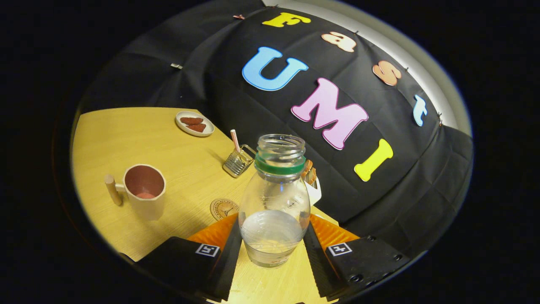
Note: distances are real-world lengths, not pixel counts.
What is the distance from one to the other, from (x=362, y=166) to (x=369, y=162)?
0.195 ft

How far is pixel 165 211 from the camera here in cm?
21.1

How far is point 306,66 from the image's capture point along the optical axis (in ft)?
1.89

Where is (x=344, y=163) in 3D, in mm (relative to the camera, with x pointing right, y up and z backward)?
(395, -37, -697)

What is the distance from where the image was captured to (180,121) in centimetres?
53.5

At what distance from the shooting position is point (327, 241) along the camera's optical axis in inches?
3.13

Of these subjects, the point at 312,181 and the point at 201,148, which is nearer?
the point at 312,181

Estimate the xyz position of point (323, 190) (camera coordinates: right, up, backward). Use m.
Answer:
(0.298, -0.220, -0.758)

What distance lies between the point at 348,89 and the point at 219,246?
834 millimetres

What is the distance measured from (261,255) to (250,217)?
0.191 feet

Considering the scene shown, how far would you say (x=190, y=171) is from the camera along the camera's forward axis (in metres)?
0.37

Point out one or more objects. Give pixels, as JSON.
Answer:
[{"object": "table", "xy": [139, 139]}]

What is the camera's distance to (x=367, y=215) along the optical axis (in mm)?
747

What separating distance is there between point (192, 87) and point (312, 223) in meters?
1.06

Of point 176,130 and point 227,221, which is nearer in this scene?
point 227,221

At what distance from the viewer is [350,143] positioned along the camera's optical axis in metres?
0.66

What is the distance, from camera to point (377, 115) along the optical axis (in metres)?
0.59
